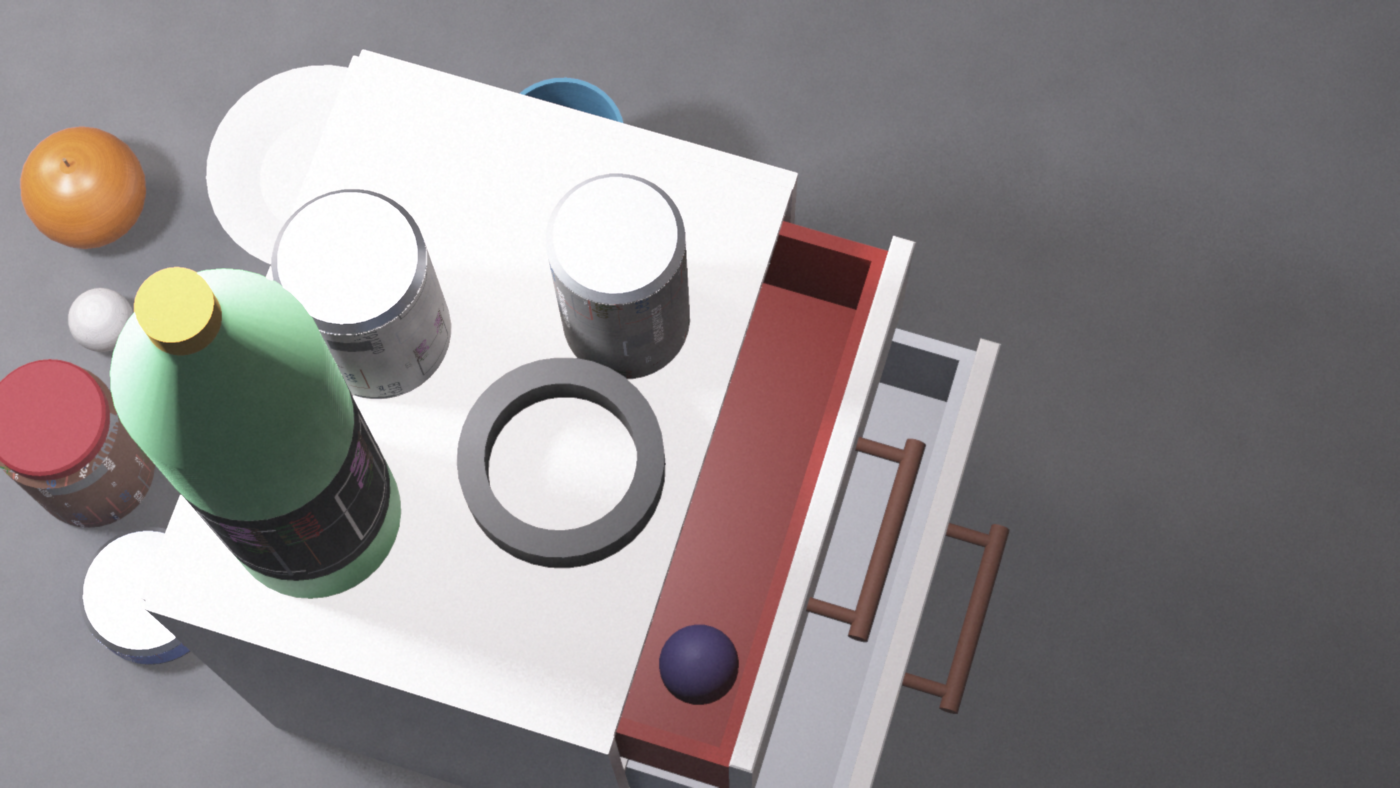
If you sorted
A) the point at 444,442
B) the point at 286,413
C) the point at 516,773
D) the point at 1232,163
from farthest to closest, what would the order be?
the point at 1232,163
the point at 516,773
the point at 444,442
the point at 286,413

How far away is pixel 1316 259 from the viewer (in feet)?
5.233

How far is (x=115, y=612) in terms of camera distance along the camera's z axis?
1497 millimetres

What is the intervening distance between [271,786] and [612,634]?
42.6cm

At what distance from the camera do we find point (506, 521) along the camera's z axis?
1157mm

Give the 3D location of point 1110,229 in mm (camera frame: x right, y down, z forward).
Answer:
(281, -112, 1604)

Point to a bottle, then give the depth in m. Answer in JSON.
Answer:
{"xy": [256, 428], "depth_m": 0.940}

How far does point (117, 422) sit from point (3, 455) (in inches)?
2.81

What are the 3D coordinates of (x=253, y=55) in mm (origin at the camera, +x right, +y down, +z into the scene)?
(-315, -238, 1653)

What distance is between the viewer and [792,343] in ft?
4.352

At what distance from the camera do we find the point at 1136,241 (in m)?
1.601

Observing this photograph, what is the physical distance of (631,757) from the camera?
124.9 cm

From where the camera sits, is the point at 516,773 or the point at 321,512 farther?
the point at 516,773

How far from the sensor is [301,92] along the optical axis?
1629 mm

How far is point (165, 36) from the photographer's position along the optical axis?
165.8cm

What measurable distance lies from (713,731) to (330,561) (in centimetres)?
25.5

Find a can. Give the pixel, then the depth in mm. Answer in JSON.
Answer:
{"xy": [366, 289], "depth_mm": 1103}

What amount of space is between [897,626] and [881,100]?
18.86 inches

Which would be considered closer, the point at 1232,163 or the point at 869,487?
the point at 869,487
